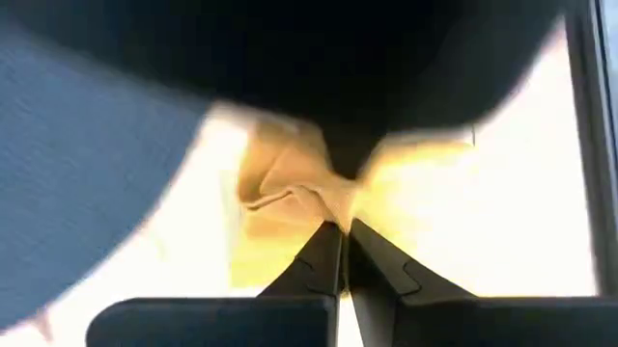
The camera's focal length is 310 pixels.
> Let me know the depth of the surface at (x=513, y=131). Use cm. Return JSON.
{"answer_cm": 25}
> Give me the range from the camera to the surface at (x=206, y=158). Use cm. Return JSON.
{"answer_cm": 18}
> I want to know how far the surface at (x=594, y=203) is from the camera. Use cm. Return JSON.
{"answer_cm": 28}
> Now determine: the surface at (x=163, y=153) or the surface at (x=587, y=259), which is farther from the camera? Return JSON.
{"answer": "surface at (x=587, y=259)"}
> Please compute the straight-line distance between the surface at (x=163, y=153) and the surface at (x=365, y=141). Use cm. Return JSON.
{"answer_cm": 11}
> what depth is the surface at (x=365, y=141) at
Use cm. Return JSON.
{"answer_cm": 16}
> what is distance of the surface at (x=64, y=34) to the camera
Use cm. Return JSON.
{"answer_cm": 15}
